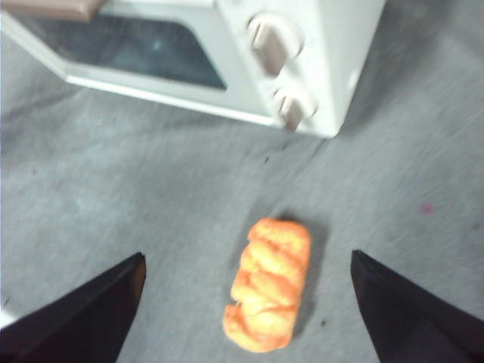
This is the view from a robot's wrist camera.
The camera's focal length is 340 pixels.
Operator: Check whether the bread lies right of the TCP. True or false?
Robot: true
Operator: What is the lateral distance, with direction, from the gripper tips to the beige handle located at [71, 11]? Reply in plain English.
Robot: For the fingers to line up with the beige handle located at [71, 11], the hand should shift 4.7 in left.
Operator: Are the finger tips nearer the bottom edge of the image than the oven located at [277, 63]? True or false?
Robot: True.
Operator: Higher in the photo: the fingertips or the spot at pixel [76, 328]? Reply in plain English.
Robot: In the photo, the fingertips appear higher than the spot at pixel [76, 328].
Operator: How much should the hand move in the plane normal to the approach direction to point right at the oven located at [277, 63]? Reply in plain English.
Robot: Aiming the tool tip at the oven without moving forward requires 0.7 in right and 2.5 in up.
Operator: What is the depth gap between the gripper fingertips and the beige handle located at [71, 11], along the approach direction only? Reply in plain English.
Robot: The fingertips would draw even with the beige handle located at [71, 11] after a forward move of 5.9 in.
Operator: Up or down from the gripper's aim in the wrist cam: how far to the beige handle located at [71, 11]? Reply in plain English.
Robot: In the wrist camera image, the vertical offset of the beige handle located at [71, 11] from the gripper's pointing line is 3.7 in up.
